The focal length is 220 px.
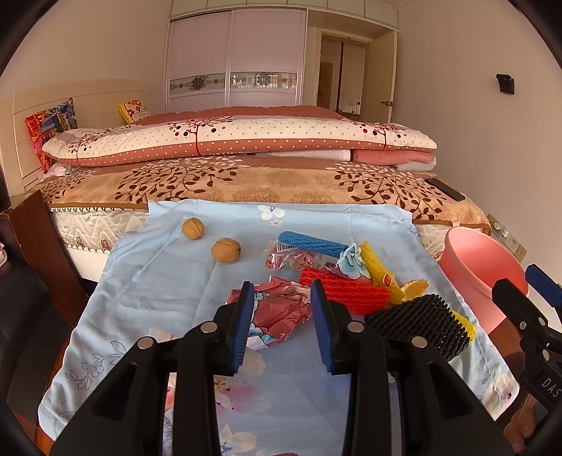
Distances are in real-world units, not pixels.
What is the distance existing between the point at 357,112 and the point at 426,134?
1.81 meters

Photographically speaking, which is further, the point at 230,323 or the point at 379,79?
the point at 379,79

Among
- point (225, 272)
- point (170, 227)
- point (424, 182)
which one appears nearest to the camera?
point (225, 272)

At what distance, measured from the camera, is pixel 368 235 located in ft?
1.18

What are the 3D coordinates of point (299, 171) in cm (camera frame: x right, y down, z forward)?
(4.6, -15.8, 55.7)

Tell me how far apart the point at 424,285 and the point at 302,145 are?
530 mm

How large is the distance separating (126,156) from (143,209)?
0.33 metres

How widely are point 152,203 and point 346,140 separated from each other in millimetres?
564

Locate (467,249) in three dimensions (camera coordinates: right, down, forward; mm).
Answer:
(412, 41, 346)

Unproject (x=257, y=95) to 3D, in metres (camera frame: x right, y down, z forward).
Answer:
(-0.285, -1.605, 2.191)

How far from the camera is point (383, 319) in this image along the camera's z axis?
165 mm

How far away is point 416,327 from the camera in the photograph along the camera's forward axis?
0.15 metres

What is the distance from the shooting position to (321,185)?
50.4 centimetres

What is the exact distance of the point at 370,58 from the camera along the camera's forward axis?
2262mm

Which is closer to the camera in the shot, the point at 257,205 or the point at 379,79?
the point at 257,205

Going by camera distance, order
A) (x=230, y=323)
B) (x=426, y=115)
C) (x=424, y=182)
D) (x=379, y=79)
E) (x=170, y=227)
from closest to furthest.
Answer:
(x=230, y=323) < (x=170, y=227) < (x=424, y=182) < (x=426, y=115) < (x=379, y=79)

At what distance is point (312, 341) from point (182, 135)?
0.68m

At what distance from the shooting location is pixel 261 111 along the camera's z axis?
4.470 ft

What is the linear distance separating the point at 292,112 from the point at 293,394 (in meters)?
1.56

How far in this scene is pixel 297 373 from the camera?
0.16 m

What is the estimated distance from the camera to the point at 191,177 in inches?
19.94

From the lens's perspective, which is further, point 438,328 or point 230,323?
point 438,328

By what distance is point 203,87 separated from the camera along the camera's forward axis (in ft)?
6.89
